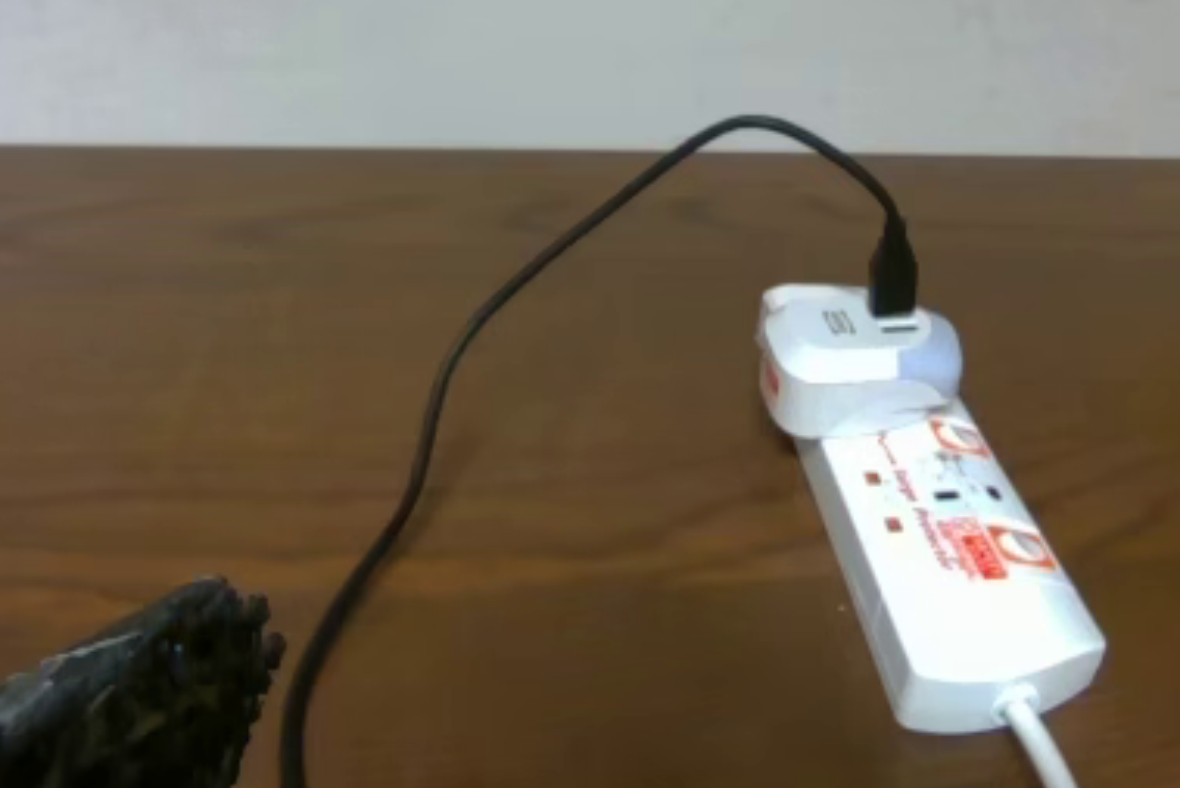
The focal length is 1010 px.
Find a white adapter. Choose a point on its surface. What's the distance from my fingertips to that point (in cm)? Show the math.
Where the fingertips would meet: pixel (729, 666), depth: about 9.5 cm
White adapter: pixel (985, 640), depth: about 28.6 cm
Forward = object depth - fingertip depth = 28.6 - 9.5 = 19.1 cm
Right of the fingertips: about 7.2 cm
Down from the fingertips: about 6.3 cm
Distance = sqrt(forward^2 + right^2 + down^2) = sqrt(19.1^2 + 7.2^2 + 6.3^2) = 21.4 cm
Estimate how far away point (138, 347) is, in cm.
41.5
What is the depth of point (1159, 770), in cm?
28.1
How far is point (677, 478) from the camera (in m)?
0.37
